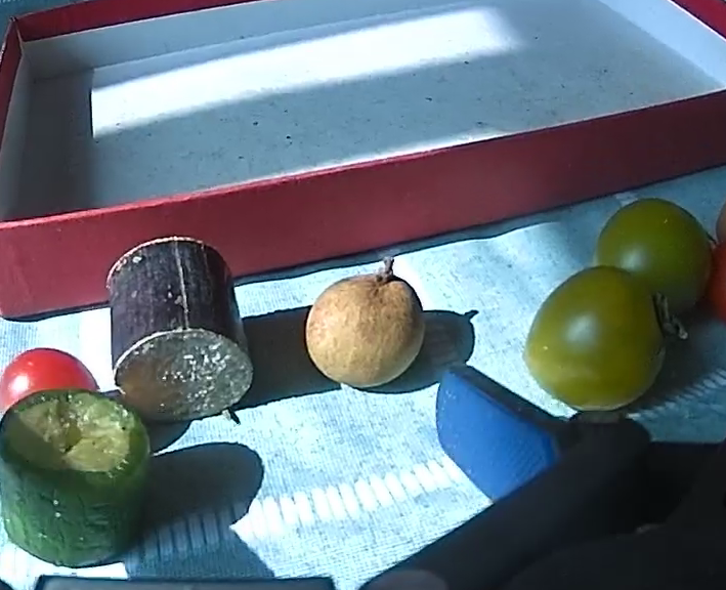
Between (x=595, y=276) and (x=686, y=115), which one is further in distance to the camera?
(x=686, y=115)

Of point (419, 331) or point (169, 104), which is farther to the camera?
point (169, 104)

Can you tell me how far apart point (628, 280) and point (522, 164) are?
0.218 feet

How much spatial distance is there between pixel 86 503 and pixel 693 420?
0.461 feet

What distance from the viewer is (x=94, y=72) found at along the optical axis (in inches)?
13.29

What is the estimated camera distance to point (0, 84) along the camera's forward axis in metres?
0.270

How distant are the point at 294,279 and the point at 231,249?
0.022 metres

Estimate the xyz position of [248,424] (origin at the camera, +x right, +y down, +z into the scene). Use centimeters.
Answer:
(-2.7, 3.2, 18.6)

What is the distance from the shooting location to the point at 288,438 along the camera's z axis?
0.183m

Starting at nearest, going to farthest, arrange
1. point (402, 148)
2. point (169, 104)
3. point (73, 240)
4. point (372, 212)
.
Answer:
point (73, 240)
point (372, 212)
point (402, 148)
point (169, 104)

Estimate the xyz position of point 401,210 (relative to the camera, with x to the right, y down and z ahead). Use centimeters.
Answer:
(1.2, -2.5, 22.8)

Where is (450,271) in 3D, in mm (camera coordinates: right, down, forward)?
(26, -6, 229)

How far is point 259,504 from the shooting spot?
6.52 inches

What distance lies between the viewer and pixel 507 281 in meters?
0.226

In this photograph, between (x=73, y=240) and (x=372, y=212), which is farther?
(x=372, y=212)

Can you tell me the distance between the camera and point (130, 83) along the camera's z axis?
324 mm

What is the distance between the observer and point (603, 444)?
0.319 feet

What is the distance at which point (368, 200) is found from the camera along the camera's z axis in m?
0.221

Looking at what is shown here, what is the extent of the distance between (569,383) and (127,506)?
102 mm

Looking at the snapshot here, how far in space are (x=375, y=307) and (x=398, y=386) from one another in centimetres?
2.4

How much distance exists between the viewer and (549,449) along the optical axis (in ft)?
0.350

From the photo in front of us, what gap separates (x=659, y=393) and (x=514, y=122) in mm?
146

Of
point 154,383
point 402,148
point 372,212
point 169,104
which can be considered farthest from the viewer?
point 169,104
